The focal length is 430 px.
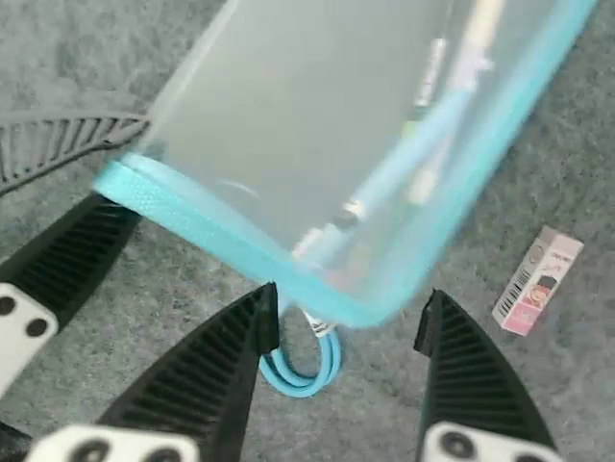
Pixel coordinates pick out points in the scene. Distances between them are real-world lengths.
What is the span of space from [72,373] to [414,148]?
0.747 ft

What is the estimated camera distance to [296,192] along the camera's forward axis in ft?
0.66

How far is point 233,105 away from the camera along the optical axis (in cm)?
18.7

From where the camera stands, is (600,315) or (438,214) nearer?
(438,214)

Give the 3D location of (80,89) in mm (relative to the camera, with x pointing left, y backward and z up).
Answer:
(113, -209, 68)

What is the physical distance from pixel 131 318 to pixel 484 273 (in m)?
0.20

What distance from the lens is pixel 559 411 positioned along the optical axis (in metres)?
0.27

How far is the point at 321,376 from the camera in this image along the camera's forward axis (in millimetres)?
252

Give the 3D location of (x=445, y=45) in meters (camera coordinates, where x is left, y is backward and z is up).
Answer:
(-0.058, -0.197, 0.084)

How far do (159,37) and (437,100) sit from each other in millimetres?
133

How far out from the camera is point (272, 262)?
16.2 centimetres

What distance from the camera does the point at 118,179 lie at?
0.450 ft

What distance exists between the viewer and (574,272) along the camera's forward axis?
0.25m

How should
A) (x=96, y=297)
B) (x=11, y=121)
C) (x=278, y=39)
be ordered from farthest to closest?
(x=96, y=297)
(x=278, y=39)
(x=11, y=121)

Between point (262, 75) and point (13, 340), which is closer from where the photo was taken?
point (13, 340)

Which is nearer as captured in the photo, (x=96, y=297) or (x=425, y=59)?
(x=425, y=59)

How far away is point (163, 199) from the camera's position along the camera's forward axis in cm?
14.2

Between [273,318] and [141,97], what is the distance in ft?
0.48

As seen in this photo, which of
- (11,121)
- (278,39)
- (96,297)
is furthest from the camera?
(96,297)

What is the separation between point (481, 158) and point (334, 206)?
74mm

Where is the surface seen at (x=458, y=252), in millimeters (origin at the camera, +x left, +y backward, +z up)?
(-78, -240, -12)

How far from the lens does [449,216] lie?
0.21 m
